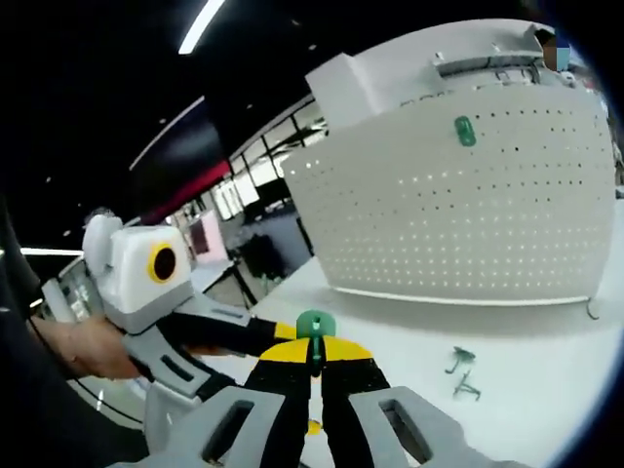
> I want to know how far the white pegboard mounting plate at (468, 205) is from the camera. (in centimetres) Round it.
25 centimetres
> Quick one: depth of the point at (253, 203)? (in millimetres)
2944 millimetres
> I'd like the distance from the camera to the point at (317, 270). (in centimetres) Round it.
72 centimetres
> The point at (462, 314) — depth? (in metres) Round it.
0.30 metres
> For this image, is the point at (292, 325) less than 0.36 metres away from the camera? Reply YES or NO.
NO
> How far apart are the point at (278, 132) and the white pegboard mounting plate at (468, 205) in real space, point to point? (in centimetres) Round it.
455 centimetres
